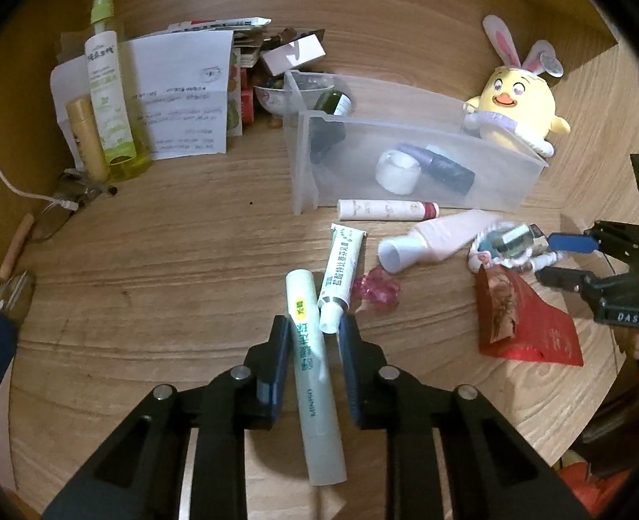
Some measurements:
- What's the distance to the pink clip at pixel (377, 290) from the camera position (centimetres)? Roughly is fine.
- Depth: 15cm.
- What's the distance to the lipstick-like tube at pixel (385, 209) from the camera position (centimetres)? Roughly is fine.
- Depth: 19cm.
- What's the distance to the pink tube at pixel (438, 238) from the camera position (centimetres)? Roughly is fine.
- Depth: 17cm.
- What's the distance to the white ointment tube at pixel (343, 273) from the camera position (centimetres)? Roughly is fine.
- Depth: 14cm.
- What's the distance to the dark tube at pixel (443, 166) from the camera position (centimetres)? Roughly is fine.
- Depth: 18cm.
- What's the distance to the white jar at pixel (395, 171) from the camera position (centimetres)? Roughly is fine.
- Depth: 18cm.
